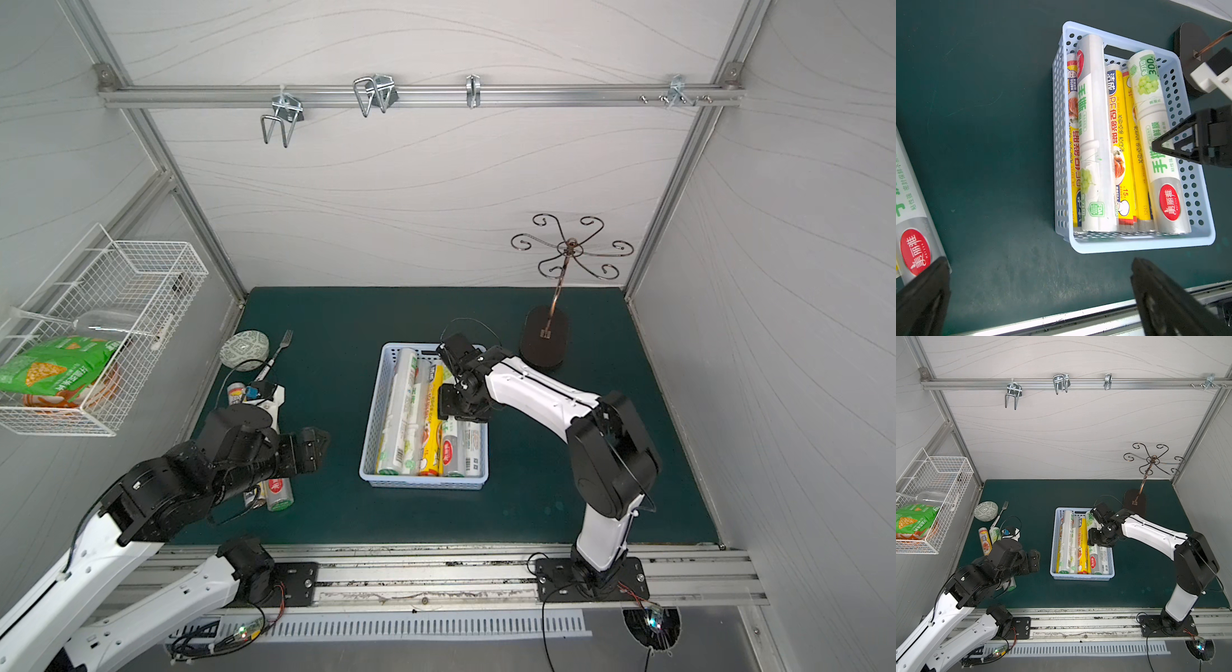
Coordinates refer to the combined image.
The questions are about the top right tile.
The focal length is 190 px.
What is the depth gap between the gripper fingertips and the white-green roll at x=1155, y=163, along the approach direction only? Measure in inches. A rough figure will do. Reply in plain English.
The approach-axis offset between the TCP and the white-green roll at x=1155, y=163 is 8 inches.
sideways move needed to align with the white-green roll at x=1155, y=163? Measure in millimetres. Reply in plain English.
Relative to the jaws, the side-to-side position of the white-green roll at x=1155, y=163 is 182 millimetres to the right.
